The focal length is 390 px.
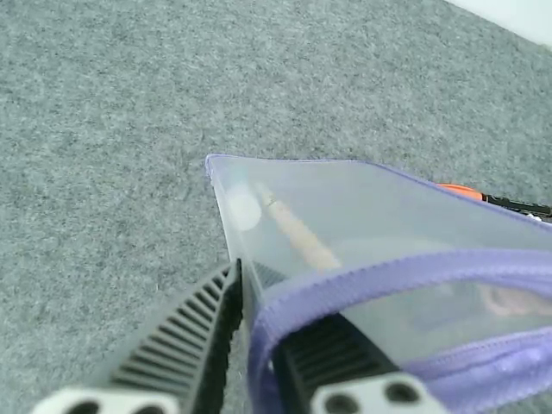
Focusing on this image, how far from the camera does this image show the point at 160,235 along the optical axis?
0.875 feet

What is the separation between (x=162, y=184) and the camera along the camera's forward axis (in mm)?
278

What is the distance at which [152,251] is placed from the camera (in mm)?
262

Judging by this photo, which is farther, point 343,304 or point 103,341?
point 103,341

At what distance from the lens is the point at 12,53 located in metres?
0.283

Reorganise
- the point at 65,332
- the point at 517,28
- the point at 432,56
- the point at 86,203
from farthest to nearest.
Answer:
1. the point at 517,28
2. the point at 432,56
3. the point at 86,203
4. the point at 65,332

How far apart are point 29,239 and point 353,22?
321 millimetres

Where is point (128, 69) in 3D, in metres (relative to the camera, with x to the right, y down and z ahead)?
(-0.112, -0.106, 0.300)

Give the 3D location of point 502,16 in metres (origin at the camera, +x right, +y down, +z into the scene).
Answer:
(0.235, -0.198, 0.403)

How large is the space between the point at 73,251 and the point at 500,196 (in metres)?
0.341

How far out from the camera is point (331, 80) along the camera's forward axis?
13.37 inches

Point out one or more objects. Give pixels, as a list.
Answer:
- pouch [371, 233]
- pencil-like stick [293, 231]

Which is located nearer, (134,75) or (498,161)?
(134,75)

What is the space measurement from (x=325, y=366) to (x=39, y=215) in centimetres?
23.8

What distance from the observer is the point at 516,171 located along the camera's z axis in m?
0.355

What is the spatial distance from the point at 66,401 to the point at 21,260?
211 mm

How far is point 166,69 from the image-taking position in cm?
30.7

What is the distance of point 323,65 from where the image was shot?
34.2 cm
